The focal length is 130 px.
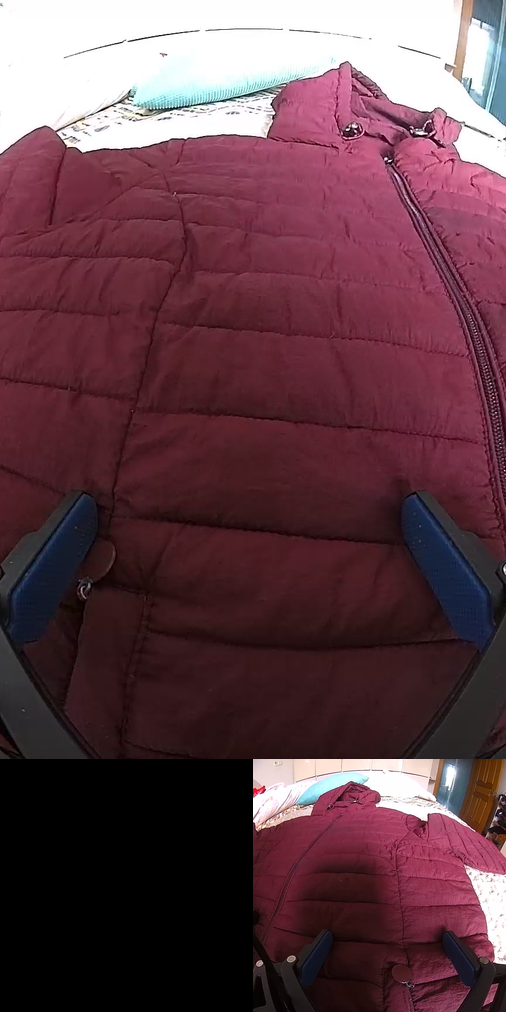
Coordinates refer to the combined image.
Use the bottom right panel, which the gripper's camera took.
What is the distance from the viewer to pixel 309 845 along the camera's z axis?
0.206 m

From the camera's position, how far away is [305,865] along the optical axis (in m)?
0.163

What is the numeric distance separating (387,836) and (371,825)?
0.059 metres

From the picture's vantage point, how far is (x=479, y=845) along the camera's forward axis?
242mm

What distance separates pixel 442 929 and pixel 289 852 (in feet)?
0.845

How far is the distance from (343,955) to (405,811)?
0.491m

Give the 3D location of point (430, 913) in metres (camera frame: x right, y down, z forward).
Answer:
(0.049, 0.026, 0.117)

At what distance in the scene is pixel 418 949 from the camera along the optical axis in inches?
3.74

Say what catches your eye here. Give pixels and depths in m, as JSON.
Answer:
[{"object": "teal pillow", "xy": [329, 787], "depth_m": 0.569}, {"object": "white pillow", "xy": [401, 785], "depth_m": 0.628}]

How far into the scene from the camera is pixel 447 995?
6.4 centimetres

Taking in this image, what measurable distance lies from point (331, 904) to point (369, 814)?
0.264 m

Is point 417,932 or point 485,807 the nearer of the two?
point 417,932

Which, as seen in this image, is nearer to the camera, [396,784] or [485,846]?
[485,846]

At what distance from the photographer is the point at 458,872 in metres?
0.157

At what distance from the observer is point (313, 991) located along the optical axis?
0.067 metres

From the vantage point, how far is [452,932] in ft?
0.304

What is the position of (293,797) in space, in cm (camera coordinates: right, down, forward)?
(-61.6, -63.0, 63.6)

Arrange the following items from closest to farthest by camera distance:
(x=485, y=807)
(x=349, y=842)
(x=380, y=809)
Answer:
(x=349, y=842) → (x=380, y=809) → (x=485, y=807)
